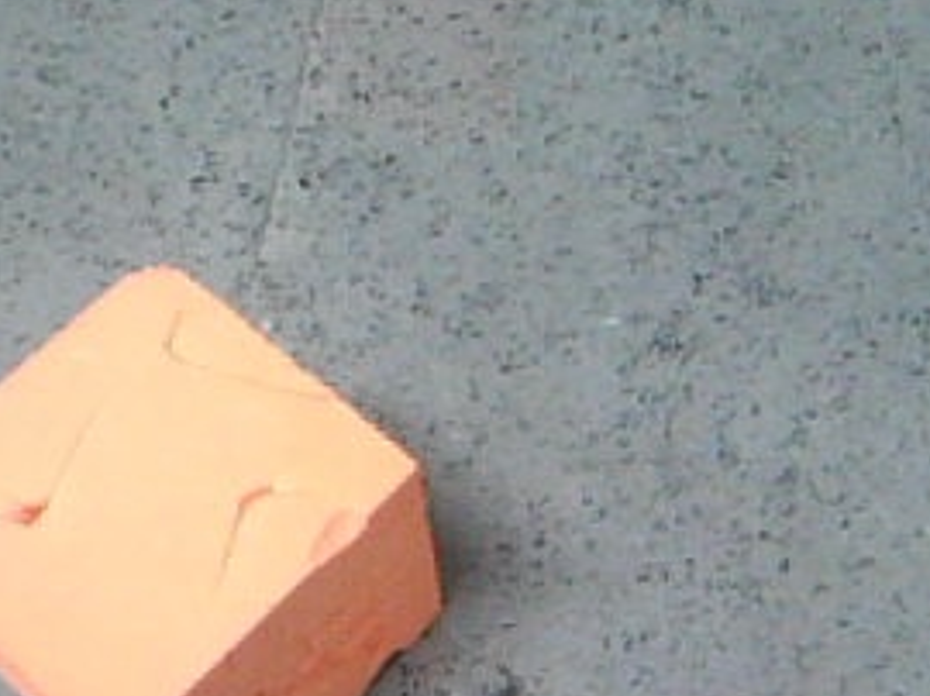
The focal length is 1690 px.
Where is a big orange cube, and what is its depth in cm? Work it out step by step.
Position in the image: (163, 522)
Opposite edges: (23, 690), (328, 386)
Span in the image = √((328 − 23)² + (690 − 386)²) = 431 px
Real span ≈ 6.4 cm
Depth = focal length × real span ÷ span in the image = 1690 × 6.4 ÷ 431 = 25.1 cm
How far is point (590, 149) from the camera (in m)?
0.350
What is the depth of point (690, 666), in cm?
29.8
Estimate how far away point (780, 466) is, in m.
0.314
